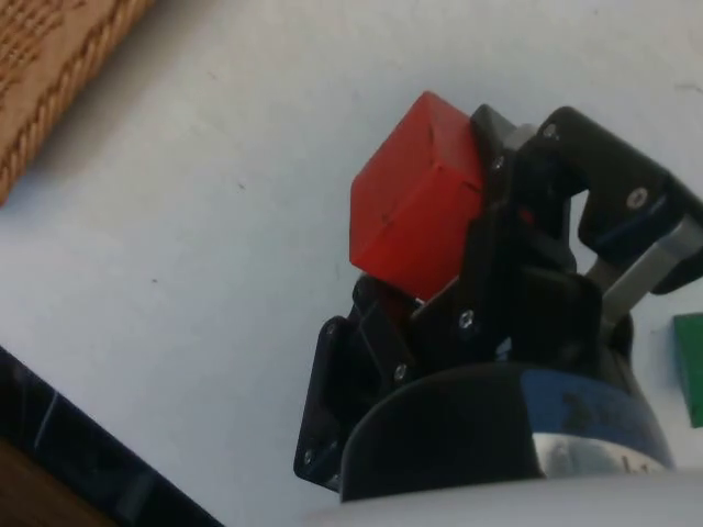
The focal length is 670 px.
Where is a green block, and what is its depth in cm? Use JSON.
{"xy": [687, 324], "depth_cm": 41.1}
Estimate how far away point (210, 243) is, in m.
0.451
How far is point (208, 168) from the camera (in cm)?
41.4
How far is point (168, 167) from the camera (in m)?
0.419
